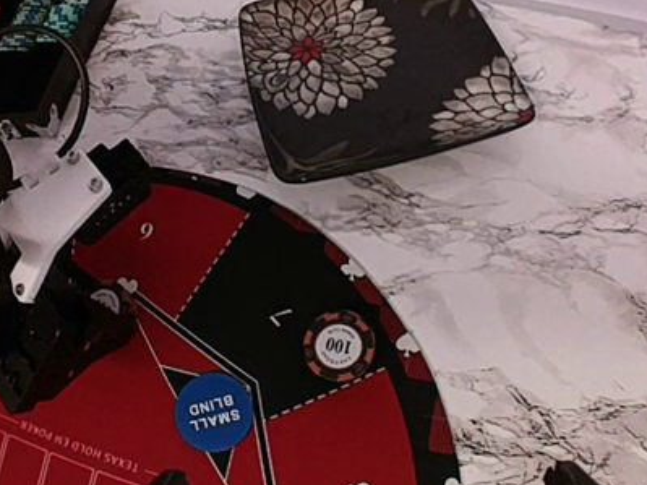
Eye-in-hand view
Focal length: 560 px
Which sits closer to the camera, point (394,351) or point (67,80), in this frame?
Point (394,351).
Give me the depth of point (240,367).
33.6 cm.
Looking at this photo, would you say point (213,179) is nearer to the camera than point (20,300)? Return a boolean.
False
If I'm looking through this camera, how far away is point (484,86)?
39.7 cm.
